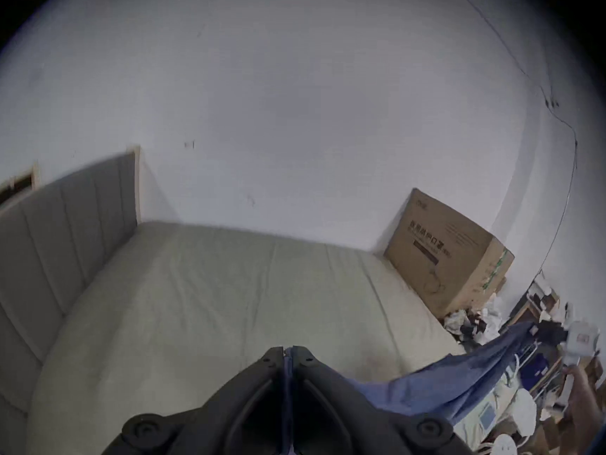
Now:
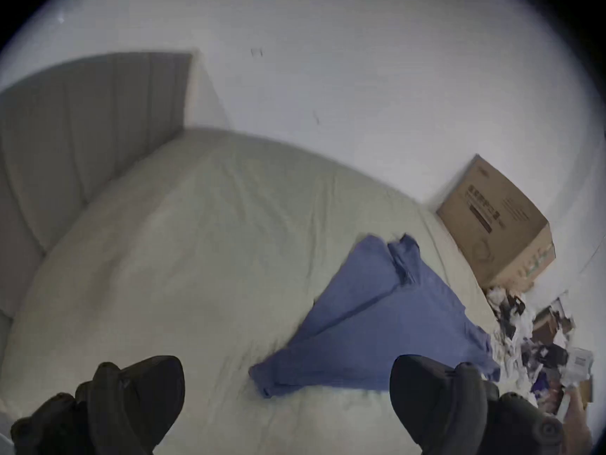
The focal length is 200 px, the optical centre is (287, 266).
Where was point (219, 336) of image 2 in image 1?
hidden
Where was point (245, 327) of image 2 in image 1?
hidden
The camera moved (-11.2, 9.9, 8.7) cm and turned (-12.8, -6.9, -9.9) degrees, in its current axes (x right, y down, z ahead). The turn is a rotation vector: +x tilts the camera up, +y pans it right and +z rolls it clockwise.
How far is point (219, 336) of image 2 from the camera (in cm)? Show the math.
Match in image 1: hidden, so can't triangulate
Depth by eye ~ 27.3 cm
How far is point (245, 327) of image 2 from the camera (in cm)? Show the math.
Match in image 1: hidden, so can't triangulate
Depth by eye ~ 29.5 cm
